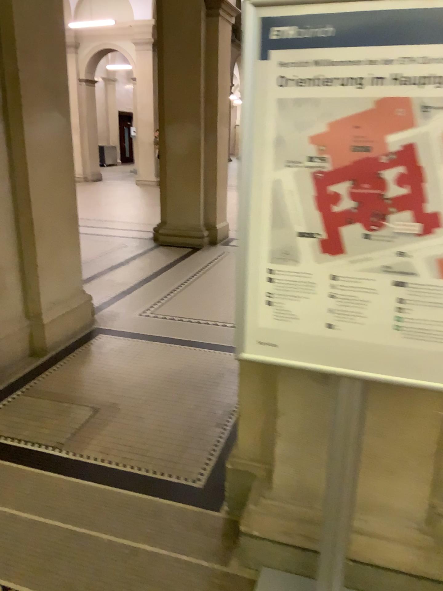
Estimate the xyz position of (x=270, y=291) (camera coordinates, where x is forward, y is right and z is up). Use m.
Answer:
(1.25, 0.13, 0.00)

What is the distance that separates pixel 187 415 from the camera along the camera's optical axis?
9.16 feet

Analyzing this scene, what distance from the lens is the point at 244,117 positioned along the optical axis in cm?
115

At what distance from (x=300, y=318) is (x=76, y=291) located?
296 centimetres

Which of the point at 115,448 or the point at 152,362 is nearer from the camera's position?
the point at 115,448

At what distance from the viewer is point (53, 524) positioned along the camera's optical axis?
200cm

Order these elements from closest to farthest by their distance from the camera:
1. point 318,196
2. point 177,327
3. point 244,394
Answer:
point 318,196 < point 244,394 < point 177,327

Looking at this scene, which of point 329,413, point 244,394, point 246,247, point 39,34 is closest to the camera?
point 246,247

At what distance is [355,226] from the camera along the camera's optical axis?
3.73 feet

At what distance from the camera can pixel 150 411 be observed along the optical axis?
111 inches

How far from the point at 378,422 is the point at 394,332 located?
540mm

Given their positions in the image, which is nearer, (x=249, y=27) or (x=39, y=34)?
(x=249, y=27)

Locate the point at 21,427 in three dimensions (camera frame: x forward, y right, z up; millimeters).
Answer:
(2639, -1076, -743)

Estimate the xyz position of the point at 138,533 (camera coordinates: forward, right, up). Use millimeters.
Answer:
(1956, -328, -975)

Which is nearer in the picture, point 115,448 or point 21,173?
point 115,448

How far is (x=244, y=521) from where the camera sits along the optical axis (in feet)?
6.00

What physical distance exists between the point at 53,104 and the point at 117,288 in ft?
6.77

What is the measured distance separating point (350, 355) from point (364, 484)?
69 cm

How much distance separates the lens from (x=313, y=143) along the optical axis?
1116 millimetres

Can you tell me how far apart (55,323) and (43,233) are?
2.20 feet

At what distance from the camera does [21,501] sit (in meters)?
2.12

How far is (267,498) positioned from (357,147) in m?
1.31

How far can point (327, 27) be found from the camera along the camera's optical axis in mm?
1041
